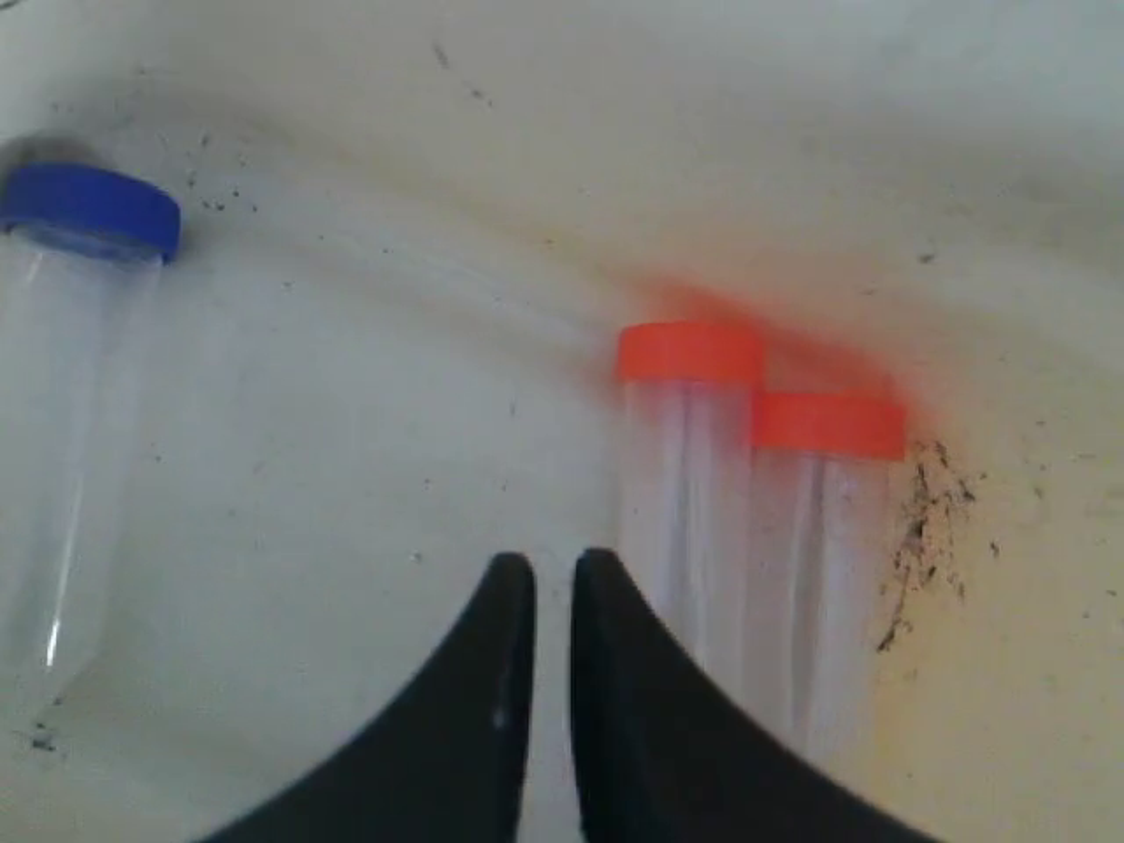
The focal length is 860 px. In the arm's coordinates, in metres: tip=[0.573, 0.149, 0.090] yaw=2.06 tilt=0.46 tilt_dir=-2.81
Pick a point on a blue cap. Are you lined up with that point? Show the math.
Blue cap: pixel (95, 211)
Spot straight below the gripper: (530, 562)
Error right in the picture ≈ -0.094 m
Error up in the picture ≈ 0.075 m
Picture right, in the arm's axes = (cos(yaw), sin(yaw)) = (cos(2.06), sin(2.06)) = (-0.470, 0.883)
Picture up, in the arm's axes = (-sin(yaw), cos(yaw)) = (-0.883, -0.470)
Move = error right · picture right + error up · picture up = -0.094 · (-0.470, 0.883) + 0.075 · (-0.883, -0.470) = (-0.022, -0.118) m
New position = tip + move = (0.573, 0.149) + (-0.022, -0.118) = (0.551, 0.031) m
Distance to move = √((-0.022)² + (-0.118)²) = 0.120 m
Lined up (within 0.02 m)? 0.120 ≥ 0.02, so no
